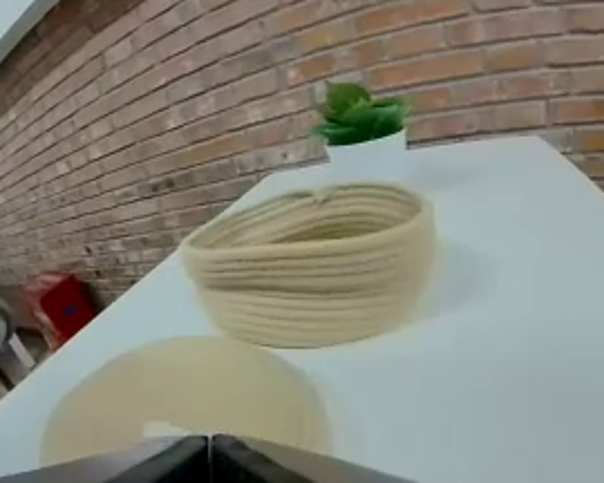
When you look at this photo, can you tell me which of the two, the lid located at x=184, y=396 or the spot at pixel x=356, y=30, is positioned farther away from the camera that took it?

spot at pixel x=356, y=30

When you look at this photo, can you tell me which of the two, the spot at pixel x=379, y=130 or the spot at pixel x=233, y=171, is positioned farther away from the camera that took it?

spot at pixel x=233, y=171

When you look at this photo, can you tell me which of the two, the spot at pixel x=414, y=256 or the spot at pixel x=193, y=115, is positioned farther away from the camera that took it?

spot at pixel x=193, y=115

